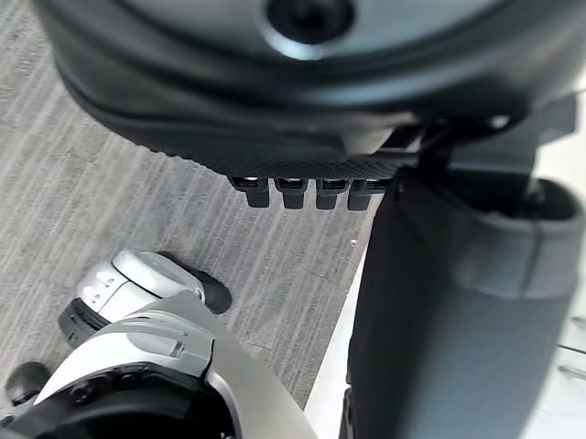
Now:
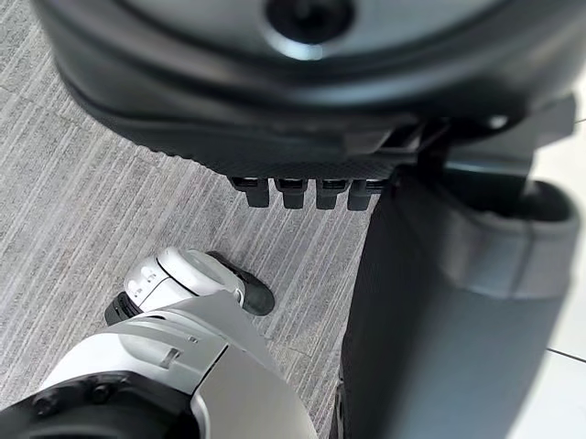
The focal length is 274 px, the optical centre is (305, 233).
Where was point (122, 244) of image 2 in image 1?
[58, 248]
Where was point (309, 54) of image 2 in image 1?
moved
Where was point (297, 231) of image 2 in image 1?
[251, 228]
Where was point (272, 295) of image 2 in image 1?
[229, 293]
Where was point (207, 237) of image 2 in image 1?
[155, 236]
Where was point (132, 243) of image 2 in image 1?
[70, 247]
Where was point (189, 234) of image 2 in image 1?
[135, 234]
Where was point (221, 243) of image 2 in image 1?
[171, 243]
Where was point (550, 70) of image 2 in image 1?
on the gripper
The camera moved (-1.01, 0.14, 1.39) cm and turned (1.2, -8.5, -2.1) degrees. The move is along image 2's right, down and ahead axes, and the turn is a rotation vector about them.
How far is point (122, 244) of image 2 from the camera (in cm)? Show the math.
In image 1: (58, 248)
Lens distortion: small
With the camera's turn undone = (58, 248) rotated by (-1.2, 8.5, 2.1) degrees = (123, 244)
Parallax in x = 123 - 122 = 1 px, too small to triangulate
Depth ≈ 55.5 cm
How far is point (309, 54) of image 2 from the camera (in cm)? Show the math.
In image 1: it moved, so can't triangulate
Depth ≈ 4.3 cm
